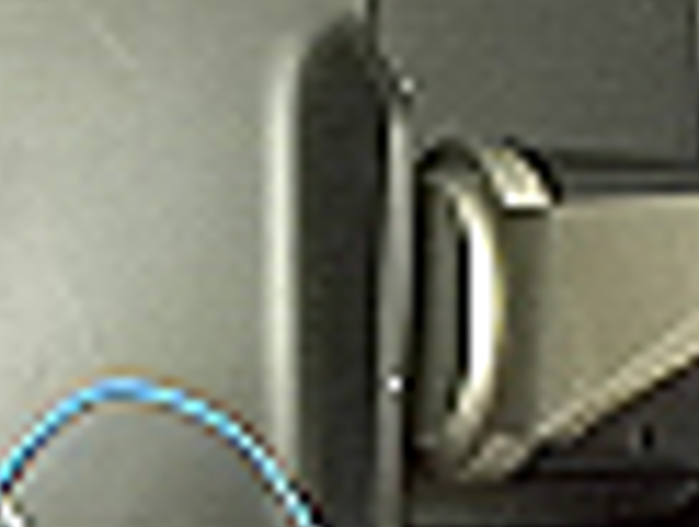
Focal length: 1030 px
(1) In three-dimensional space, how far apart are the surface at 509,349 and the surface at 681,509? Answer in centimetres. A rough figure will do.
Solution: 21
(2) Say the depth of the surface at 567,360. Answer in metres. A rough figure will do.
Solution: 0.31
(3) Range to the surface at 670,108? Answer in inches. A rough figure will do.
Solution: 20
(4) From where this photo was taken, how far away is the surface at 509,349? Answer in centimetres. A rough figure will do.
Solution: 33
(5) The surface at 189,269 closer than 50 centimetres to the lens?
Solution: yes
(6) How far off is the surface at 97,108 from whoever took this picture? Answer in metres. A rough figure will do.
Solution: 0.39
